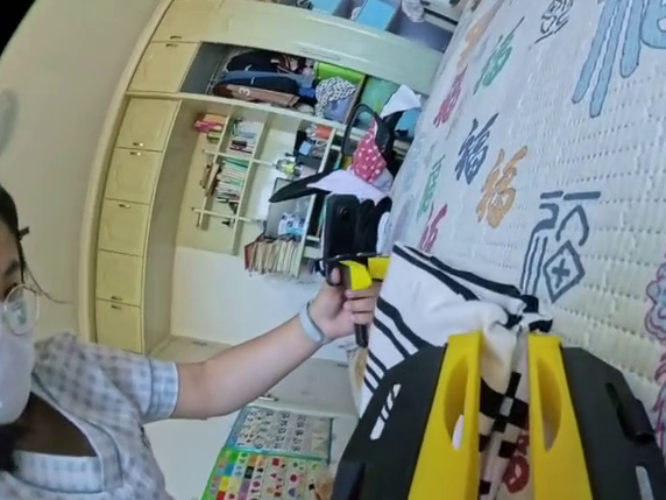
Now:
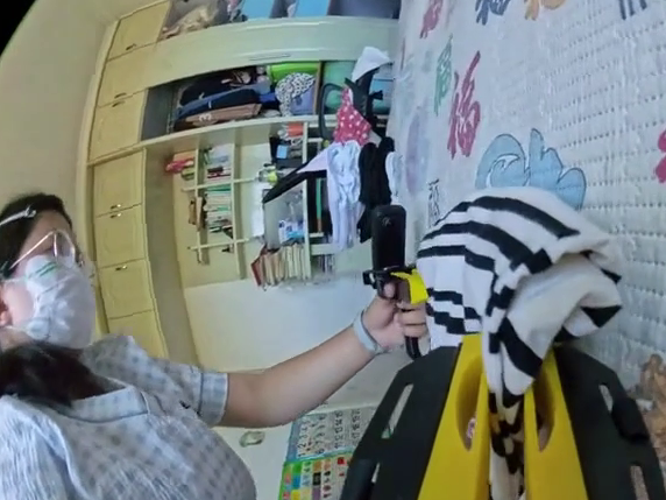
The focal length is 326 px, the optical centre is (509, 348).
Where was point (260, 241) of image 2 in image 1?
[259, 226]
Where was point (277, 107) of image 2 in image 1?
[313, 105]
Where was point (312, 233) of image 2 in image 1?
[309, 235]
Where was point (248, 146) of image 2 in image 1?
[276, 130]
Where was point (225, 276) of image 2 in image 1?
[217, 247]
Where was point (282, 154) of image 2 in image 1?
[304, 150]
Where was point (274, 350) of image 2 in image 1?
[242, 332]
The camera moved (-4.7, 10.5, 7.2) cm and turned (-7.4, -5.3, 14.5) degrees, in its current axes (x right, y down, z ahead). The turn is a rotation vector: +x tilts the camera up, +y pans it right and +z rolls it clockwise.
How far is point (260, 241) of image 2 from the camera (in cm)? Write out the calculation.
Match in image 1: (259, 226)
Lens distortion: too large to triangulate
Depth ≈ 216.3 cm
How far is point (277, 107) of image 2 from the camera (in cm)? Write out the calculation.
Match in image 1: (313, 105)
Lens distortion: too large to triangulate
Depth ≈ 155.8 cm
